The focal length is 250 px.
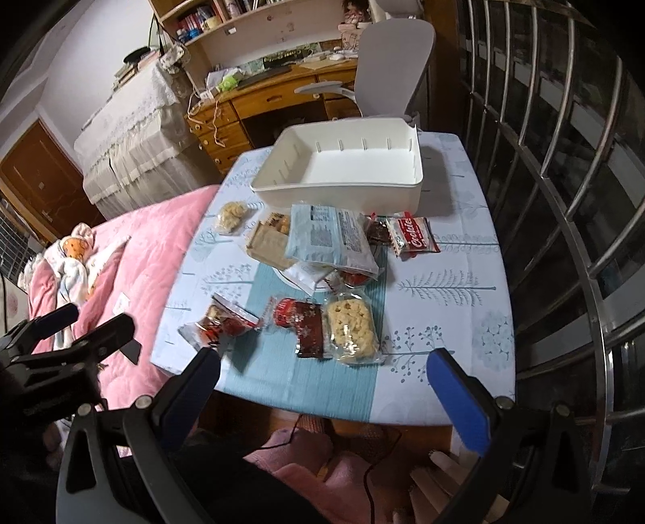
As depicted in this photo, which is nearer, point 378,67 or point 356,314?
point 356,314

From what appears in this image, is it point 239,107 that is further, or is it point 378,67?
point 239,107

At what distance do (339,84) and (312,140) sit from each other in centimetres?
65.5

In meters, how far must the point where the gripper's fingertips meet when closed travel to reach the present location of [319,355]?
0.218

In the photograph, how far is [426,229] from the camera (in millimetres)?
392

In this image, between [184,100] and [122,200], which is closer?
[184,100]

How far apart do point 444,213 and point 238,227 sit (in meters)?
0.432

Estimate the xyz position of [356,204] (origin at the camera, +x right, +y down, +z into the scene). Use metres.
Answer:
(0.060, -0.129, 0.428)

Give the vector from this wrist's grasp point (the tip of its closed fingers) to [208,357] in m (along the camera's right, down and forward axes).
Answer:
(-0.054, 0.001, -0.028)

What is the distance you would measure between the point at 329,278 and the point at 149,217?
3.441 ft

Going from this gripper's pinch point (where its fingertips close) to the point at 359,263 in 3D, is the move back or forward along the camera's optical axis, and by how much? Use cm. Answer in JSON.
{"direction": "forward", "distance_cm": 21.2}

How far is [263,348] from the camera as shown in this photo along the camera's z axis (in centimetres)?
37.4

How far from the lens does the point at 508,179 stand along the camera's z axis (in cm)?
48.5

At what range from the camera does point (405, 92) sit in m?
0.625

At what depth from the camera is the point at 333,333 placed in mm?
327

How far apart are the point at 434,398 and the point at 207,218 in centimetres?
62.4

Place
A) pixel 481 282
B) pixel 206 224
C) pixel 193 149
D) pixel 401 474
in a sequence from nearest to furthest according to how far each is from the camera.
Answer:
pixel 481 282, pixel 206 224, pixel 401 474, pixel 193 149

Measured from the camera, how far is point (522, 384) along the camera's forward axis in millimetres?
416

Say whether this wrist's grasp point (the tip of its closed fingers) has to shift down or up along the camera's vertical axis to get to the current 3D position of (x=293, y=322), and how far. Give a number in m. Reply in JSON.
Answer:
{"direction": "down", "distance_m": 0.029}

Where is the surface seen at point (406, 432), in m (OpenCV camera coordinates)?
(0.316, 0.586, 0.762)

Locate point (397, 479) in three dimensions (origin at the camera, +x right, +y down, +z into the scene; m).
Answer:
(0.283, 0.765, 0.669)

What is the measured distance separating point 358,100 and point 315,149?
601 mm

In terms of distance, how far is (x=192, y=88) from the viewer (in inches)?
44.59

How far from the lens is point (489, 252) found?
1.166ft

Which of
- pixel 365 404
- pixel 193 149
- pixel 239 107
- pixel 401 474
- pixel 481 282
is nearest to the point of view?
pixel 365 404

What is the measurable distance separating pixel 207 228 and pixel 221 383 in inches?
14.74

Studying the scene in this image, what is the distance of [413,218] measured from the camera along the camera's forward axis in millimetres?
398
